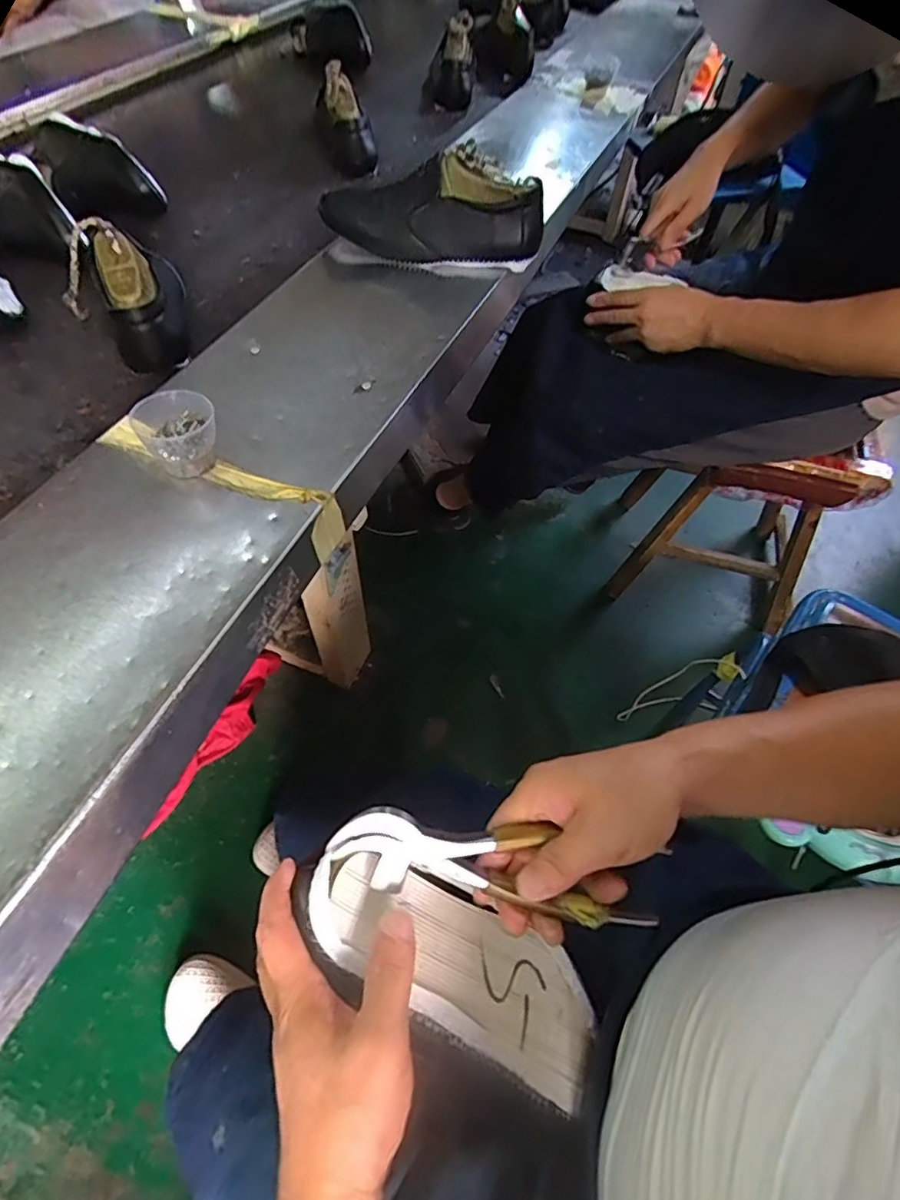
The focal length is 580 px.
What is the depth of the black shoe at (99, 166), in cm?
79.6
